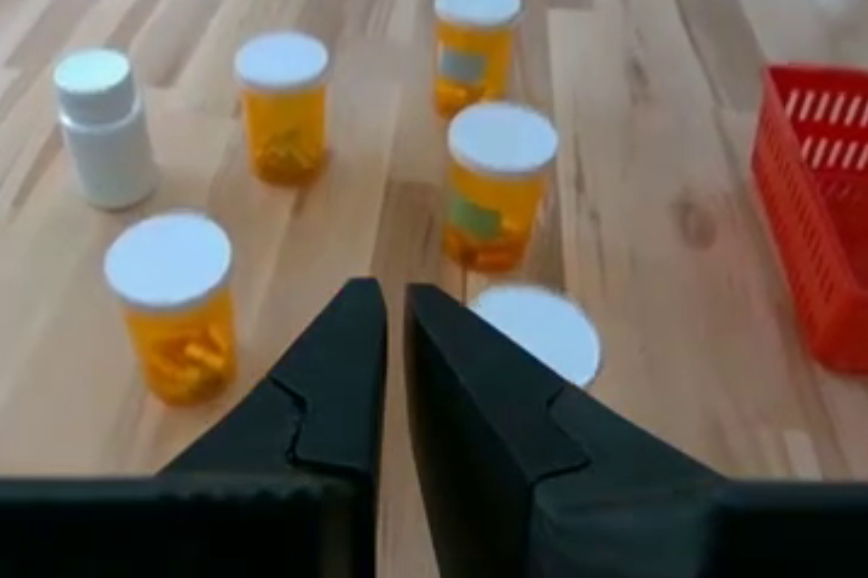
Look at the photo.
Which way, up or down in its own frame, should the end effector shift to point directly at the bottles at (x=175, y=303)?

Down.

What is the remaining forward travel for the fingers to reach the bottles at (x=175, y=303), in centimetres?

Around 13.7 cm.

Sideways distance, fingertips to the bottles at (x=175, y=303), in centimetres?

Left: 6.2 cm.

